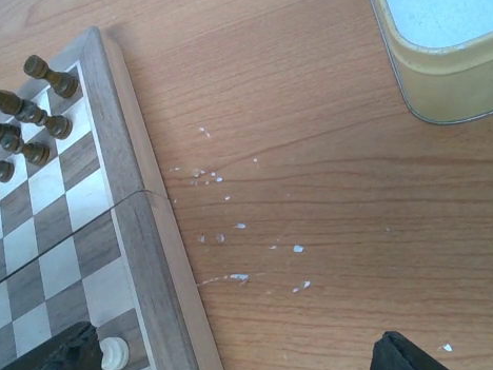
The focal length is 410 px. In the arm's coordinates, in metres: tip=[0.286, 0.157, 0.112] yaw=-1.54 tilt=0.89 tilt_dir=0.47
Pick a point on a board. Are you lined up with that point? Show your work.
Board: at (72, 242)
Spot straight below the gripper: (350, 337)
Error right in the picture ≈ -0.150 m
Error up in the picture ≈ 0.053 m
Picture right, in the arm's axes = (cos(yaw), sin(yaw)) = (cos(-1.54), sin(-1.54)) = (0.031, -1.000)
Picture up, in the arm's axes = (-sin(yaw), cos(yaw)) = (1.000, 0.031)
Move = error right · picture right + error up · picture up = -0.150 · (0.031, -1.000) + 0.053 · (1.000, 0.031) = (0.048, 0.152) m
New position = tip + move = (0.286, 0.157) + (0.048, 0.152) = (0.334, 0.309) m
Distance to move = √(0.048² + 0.152²) = 0.159 m
Lined up (within 0.02 m)? 0.159 ≥ 0.02, so no
